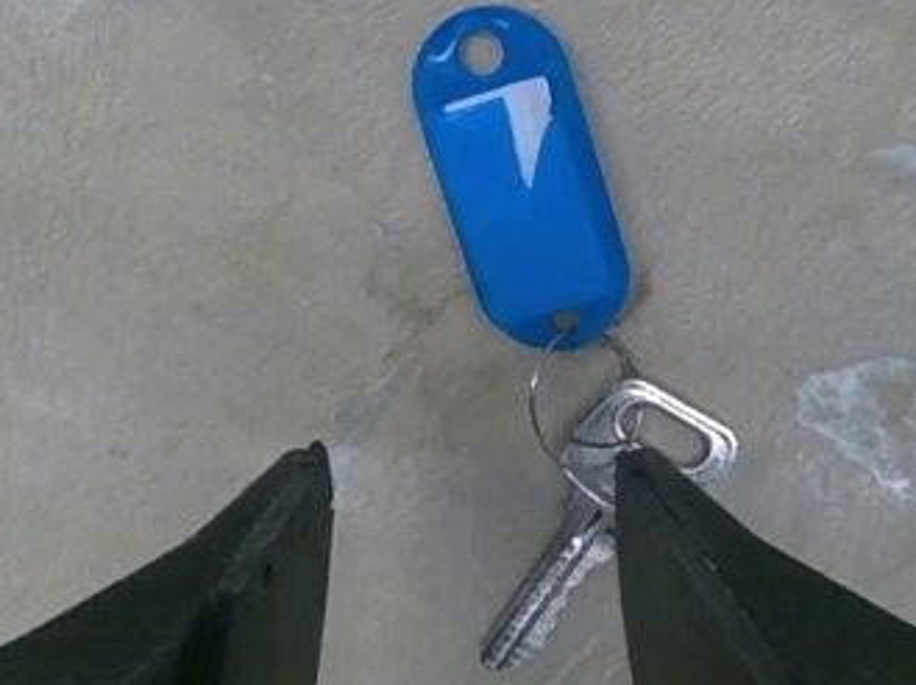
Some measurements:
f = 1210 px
> Does the blue tag fit in 0.98 cm of space side to side? Yes or no?
No.
> how long is the blue tag
4.9 cm.
> The silver key at pixel (538, 588) — depth?
18.6 cm.
> how far apart the silver key at pixel (538, 588) and the blue tag at pixel (505, 123)
7.3 cm.
> Find the distance between the blue tag and the camera.
16.3 cm.
